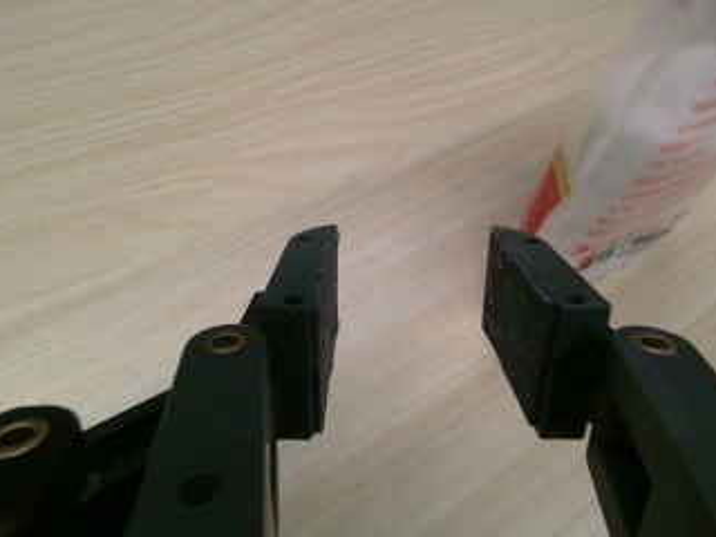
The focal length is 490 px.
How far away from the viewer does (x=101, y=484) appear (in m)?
0.06

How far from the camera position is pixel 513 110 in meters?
0.25

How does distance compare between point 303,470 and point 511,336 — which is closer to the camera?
point 511,336

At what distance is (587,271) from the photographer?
0.17m

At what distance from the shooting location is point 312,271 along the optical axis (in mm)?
92

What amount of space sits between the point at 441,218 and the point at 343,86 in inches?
3.55

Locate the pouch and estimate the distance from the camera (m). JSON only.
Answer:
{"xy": [690, 124], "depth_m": 0.113}

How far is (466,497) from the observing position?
14.2cm

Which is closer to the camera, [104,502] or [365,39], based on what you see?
[104,502]

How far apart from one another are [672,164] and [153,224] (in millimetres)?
170

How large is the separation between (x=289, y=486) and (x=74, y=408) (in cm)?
6.7

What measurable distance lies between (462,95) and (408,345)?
14.7 cm

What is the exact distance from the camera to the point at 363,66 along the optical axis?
252 millimetres

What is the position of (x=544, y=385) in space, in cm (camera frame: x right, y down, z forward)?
(3.2, 2.0, 8.2)

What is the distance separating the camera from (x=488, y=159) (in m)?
0.23

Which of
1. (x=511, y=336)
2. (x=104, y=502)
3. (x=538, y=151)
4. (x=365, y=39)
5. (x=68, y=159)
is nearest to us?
(x=104, y=502)

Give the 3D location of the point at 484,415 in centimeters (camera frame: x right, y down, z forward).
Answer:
(4.1, 4.8, 15.7)

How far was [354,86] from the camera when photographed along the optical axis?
242mm
